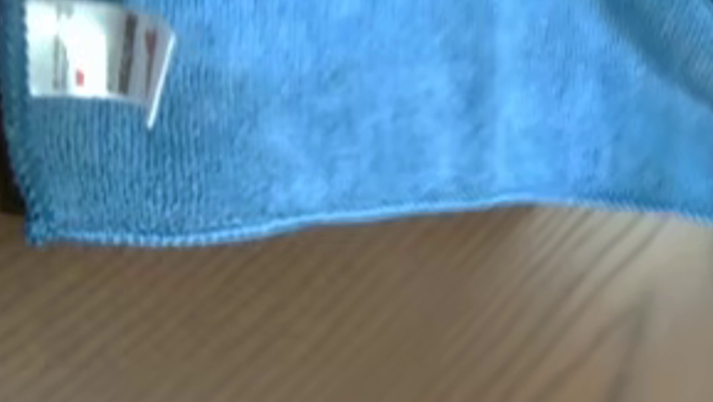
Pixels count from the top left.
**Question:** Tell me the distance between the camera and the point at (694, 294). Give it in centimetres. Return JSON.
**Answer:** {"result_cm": 31.7}

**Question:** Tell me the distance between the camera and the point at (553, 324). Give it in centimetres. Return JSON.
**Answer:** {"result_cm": 26.5}

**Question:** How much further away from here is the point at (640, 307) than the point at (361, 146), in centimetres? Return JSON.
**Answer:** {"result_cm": 7.5}

